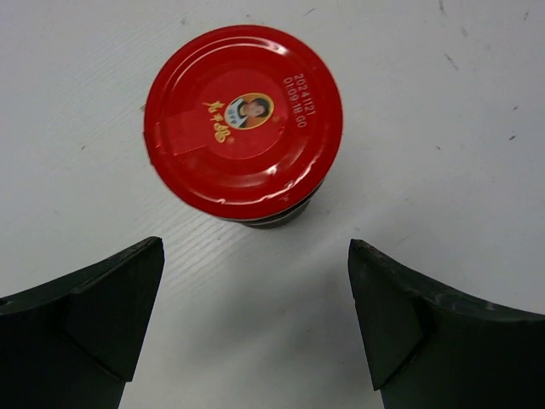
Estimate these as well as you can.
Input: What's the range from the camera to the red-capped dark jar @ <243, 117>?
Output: Approx. 0.108 m.
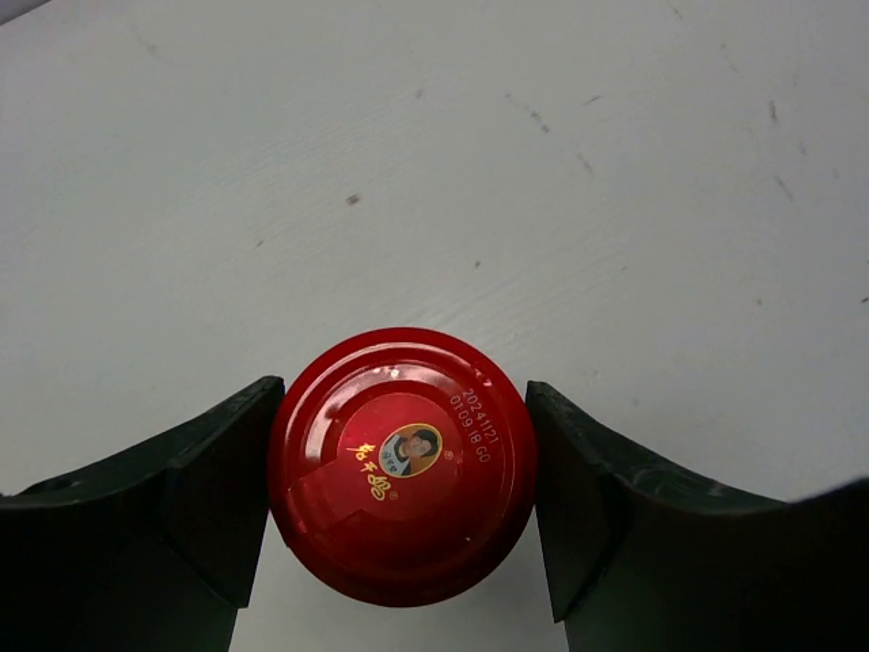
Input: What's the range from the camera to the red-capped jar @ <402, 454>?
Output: Approx. 0.120 m.
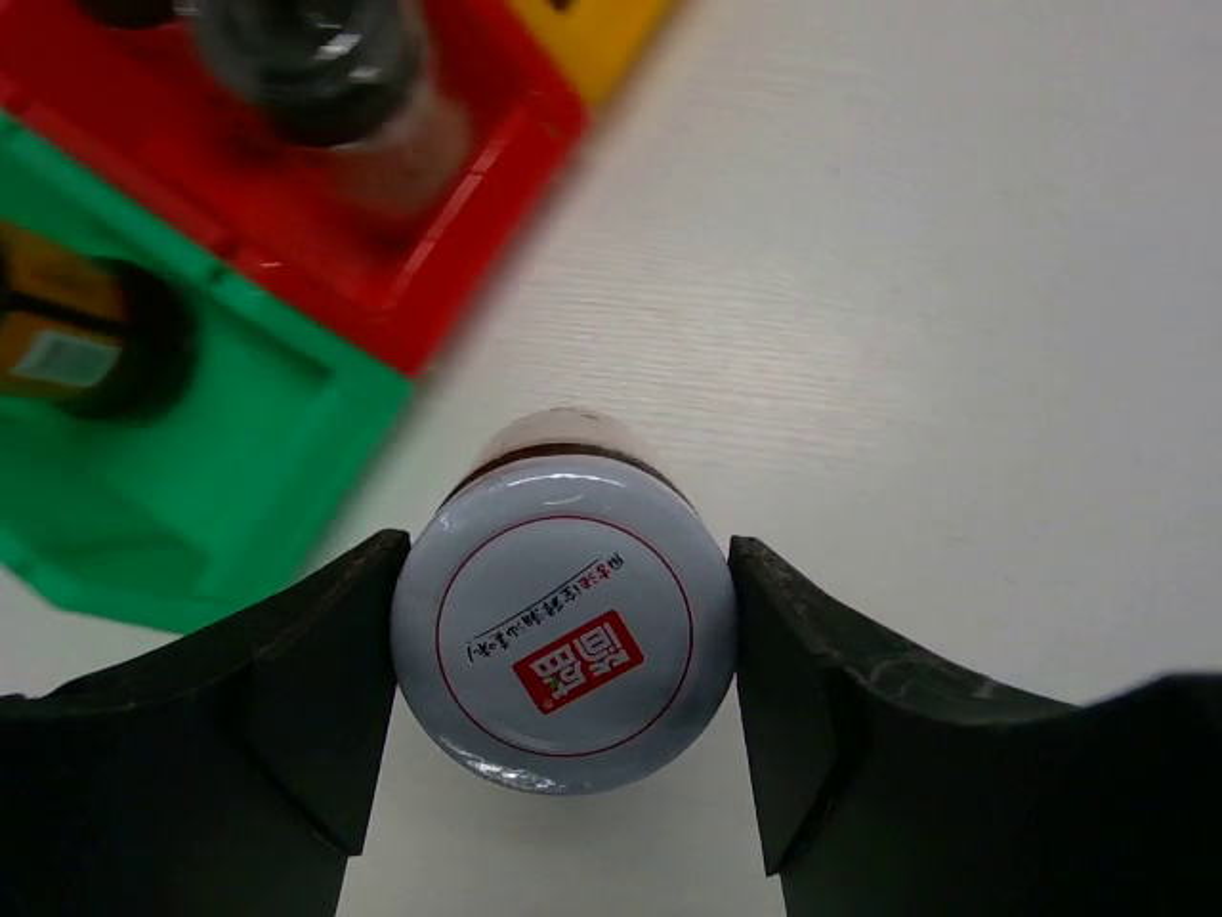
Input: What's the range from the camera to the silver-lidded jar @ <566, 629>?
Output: Approx. 0.121 m.
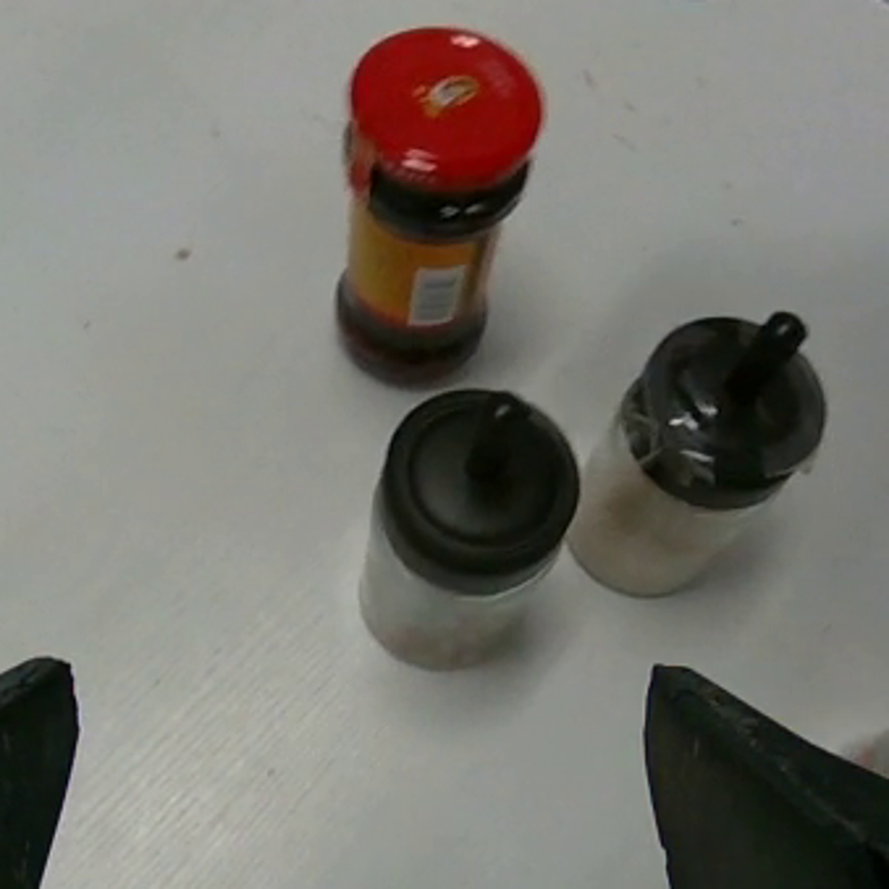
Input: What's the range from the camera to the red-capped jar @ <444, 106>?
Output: Approx. 0.337 m.
